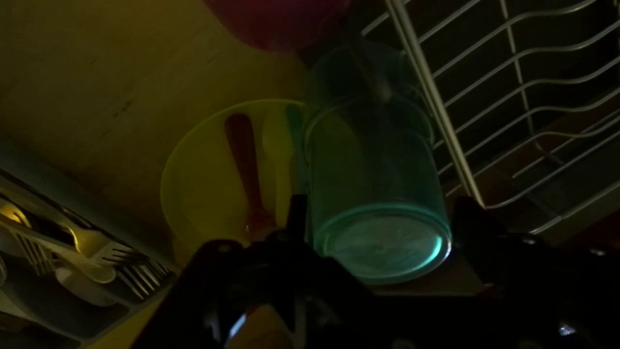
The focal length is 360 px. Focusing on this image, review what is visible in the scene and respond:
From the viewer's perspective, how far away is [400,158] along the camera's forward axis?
0.563ft

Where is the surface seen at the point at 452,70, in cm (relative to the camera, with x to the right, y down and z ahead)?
(10.7, -8.0, 27.1)

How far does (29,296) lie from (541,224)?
0.445 m

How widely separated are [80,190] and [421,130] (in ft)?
0.855

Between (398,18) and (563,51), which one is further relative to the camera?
(563,51)

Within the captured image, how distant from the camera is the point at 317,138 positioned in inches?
7.99

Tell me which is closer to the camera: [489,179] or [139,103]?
[139,103]

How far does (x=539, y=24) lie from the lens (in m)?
0.259

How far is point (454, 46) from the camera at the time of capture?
10.18 inches

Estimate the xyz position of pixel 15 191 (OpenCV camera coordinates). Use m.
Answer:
(-0.210, 0.011, 0.251)

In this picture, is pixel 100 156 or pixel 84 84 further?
pixel 100 156

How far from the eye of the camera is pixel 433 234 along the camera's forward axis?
0.161m

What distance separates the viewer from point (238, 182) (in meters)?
0.330

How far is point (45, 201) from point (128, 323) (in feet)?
0.663

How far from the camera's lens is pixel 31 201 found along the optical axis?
0.847 ft

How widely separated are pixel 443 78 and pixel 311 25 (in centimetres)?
16.3

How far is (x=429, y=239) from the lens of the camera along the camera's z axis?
0.163 meters

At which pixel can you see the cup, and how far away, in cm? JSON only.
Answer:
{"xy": [372, 169], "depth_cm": 16.8}
